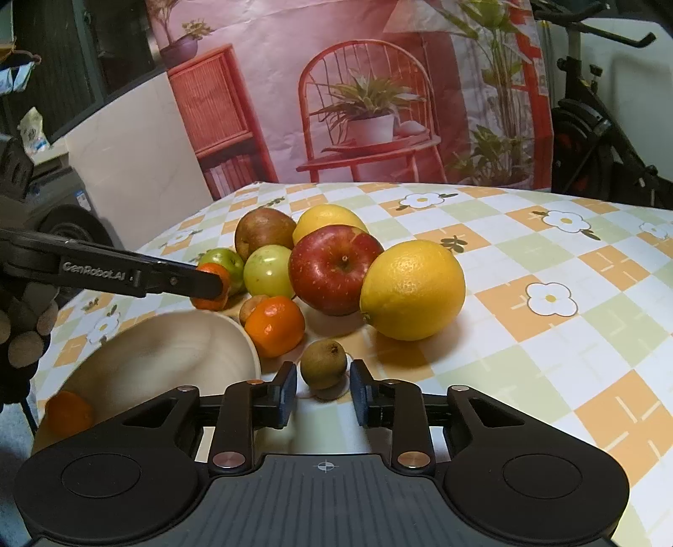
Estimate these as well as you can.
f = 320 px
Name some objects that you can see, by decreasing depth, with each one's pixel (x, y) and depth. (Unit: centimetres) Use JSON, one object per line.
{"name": "green apple", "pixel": [227, 258], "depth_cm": 26.9}
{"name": "yellow lemon", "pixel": [316, 217], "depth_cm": 25.5}
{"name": "green apple", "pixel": [266, 272], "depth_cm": 23.4}
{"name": "beige bowl", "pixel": [210, 351], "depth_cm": 21.1}
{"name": "red apple", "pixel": [328, 267], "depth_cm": 19.6}
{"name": "orange tangerine", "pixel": [276, 325], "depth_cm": 18.7}
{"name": "yellow lemon", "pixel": [413, 289], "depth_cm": 15.6}

